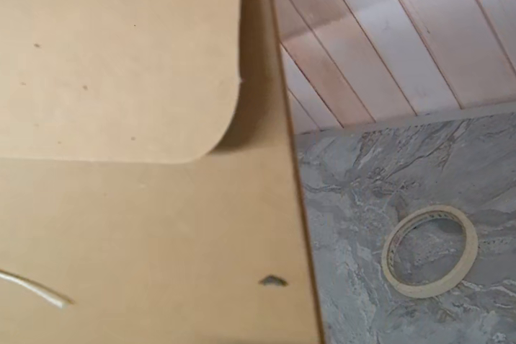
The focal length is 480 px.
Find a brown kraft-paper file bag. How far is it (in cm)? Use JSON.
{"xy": [98, 131], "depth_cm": 10.3}
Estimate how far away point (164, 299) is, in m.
0.113
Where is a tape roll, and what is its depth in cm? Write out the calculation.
Pixel: (439, 212)
Endpoints: (391, 284), (469, 218)
Size in the image = √((469 − 391)² + (284 − 218)²) = 102 px
True size ≈ 9.4 cm
Distance = focal length × true size ÷ size in the image = 480 × 9.4 ÷ 102 = 44.2 cm
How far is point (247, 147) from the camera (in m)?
0.089
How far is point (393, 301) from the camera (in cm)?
46.4
